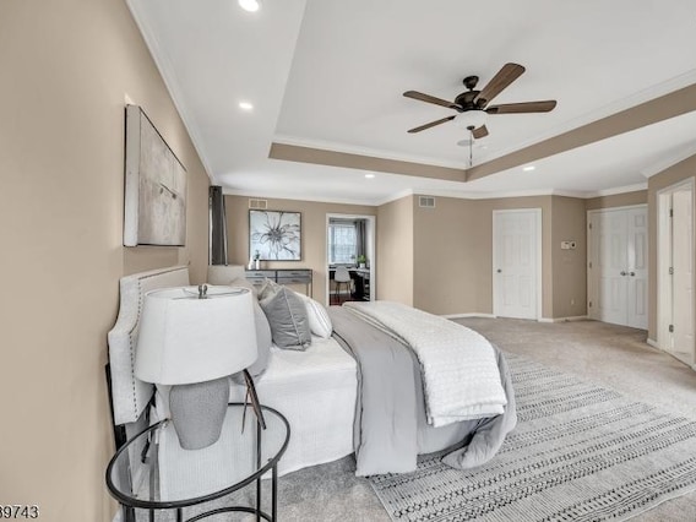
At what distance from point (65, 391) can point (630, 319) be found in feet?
22.2

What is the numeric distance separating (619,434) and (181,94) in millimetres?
3847

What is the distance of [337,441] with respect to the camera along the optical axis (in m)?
1.68

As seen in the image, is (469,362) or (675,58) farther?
(675,58)

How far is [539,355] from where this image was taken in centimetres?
355

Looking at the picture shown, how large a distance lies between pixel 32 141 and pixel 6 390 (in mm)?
614

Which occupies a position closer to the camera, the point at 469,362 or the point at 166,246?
the point at 469,362

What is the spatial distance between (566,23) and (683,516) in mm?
2749

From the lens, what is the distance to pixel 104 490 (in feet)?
4.20

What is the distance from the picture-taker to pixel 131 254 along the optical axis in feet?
5.06

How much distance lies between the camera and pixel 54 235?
3.14 feet

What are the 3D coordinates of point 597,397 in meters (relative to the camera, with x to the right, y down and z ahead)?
(2.07, 1.13, 2.48)

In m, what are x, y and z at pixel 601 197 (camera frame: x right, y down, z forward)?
(4.54, -1.13, 5.34)

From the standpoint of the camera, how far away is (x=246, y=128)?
9.83 ft

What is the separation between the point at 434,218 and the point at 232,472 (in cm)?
496

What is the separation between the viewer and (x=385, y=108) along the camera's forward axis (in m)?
3.12

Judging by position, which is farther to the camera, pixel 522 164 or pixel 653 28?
pixel 522 164

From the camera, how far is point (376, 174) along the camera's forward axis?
4528 mm

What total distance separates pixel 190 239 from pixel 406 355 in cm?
230

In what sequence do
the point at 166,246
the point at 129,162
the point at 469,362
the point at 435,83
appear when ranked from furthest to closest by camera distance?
the point at 435,83, the point at 166,246, the point at 469,362, the point at 129,162

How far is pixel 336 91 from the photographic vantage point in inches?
111

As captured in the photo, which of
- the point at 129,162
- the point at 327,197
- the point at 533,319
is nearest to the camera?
the point at 129,162

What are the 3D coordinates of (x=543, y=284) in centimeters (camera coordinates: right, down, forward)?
(343, 42, 528)
